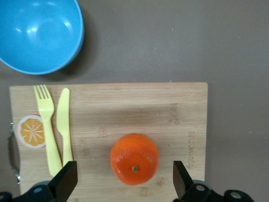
Q1. You're looking through the wrist camera. How would you move to aim straight at the wooden cutting board near (168, 109), in centimetres? Count right and down as positive.
A1. +6.5, -4.1

Q2. For the orange near (134, 159), what's the left/right correction for the gripper, in centimetres? Use signs: + is right.
A2. +0.9

Q3. how far in front of the tool tip is the orange near (134, 159), along the approach
[centimetres]
A3. 6.1

Q4. Looking down the gripper's axis, how far ahead of the tips is the wooden cutting board near (168, 109), in centimetres?
A4. 11.5

